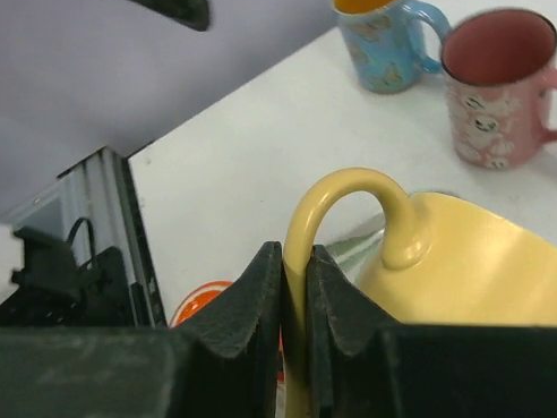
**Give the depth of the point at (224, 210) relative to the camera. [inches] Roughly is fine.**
21

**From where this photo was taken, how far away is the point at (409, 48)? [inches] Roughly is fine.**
18

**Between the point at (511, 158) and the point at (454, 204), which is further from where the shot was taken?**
point at (511, 158)

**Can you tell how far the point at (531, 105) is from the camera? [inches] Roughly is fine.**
13

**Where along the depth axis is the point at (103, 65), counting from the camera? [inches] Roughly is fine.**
23

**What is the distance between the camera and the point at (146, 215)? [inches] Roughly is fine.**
23

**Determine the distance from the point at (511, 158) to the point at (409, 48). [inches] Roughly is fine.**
6

